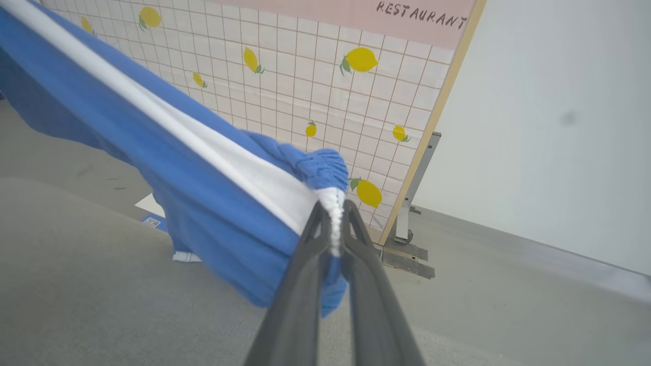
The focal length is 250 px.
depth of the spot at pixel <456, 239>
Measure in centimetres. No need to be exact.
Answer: 92 cm
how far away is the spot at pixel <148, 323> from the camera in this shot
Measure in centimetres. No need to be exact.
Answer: 26 cm
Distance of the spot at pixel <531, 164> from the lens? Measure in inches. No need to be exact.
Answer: 28 in
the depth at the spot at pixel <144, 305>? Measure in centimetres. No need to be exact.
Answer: 28 cm
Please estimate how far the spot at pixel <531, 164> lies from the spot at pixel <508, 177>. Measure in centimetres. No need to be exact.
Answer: 7 cm
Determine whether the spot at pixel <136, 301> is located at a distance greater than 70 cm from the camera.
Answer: no
